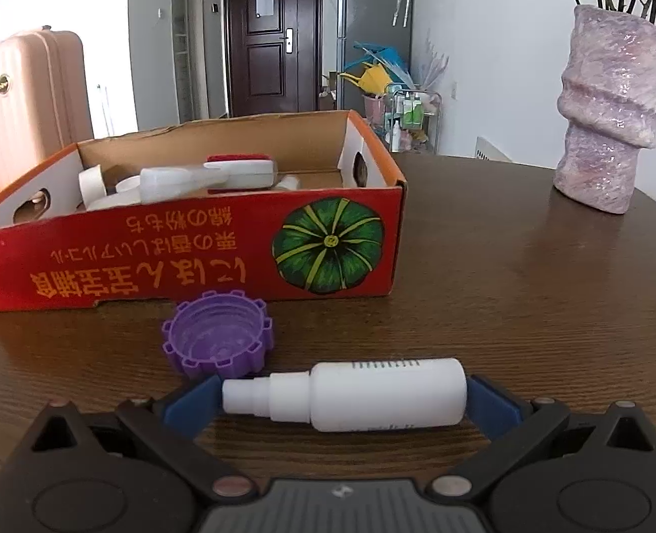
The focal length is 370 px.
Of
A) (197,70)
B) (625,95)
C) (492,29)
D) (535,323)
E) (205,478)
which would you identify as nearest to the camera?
(205,478)

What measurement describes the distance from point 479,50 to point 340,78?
162.0cm

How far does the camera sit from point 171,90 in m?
2.860

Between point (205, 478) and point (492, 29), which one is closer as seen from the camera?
point (205, 478)

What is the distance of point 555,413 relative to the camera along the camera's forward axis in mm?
73

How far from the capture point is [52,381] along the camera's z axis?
15.9 cm

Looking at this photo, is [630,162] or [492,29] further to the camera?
[492,29]

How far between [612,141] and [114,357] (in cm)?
49.2

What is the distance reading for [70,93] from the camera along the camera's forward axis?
0.383 meters

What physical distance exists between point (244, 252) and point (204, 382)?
0.089 metres

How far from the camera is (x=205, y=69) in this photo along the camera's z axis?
3366mm

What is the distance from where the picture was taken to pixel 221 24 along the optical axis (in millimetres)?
3644

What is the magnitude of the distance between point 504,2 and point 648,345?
126.1 centimetres

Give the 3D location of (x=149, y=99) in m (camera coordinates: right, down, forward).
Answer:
(-1.395, -1.313, 2.473)

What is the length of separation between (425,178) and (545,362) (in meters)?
0.270

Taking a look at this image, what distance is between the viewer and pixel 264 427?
0.146m

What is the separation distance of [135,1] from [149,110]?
2.974 feet

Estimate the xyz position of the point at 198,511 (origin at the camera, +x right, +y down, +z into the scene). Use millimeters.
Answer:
(-21, 39, 48)

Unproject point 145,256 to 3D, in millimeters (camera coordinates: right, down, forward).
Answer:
(-101, -7, 190)

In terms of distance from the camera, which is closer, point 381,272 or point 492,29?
point 381,272

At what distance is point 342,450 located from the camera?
0.450 feet

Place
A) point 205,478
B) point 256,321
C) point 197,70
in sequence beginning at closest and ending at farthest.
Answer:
1. point 205,478
2. point 256,321
3. point 197,70

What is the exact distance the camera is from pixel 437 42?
5.734 feet
